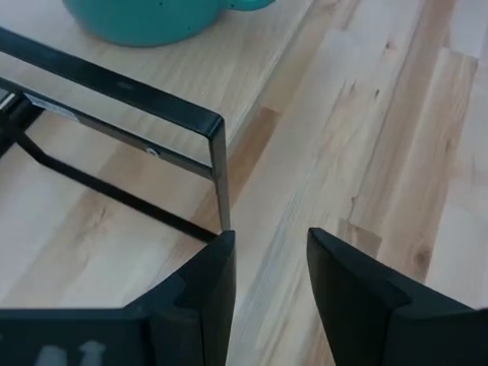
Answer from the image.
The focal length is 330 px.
Centering the tool tip on the teal mug located at (142,23) calls for a sideways translation of six centimetres to the left.
Aiming the end effector at the teal mug located at (142,23) requires, in the camera image, a move up.
The distance between the camera and the teal mug located at (142,23) comes out to seventeen centimetres.
